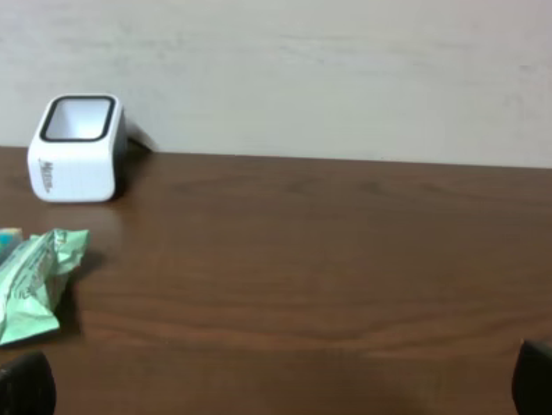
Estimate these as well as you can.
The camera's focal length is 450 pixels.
Exercise: find the lateral displacement from the fingertips to the green packet @ (9, 312).

left: 7.0 inches

How far does the hand need to go straight ahead to be even with the green packet @ (9, 312)?

roughly 6.8 inches

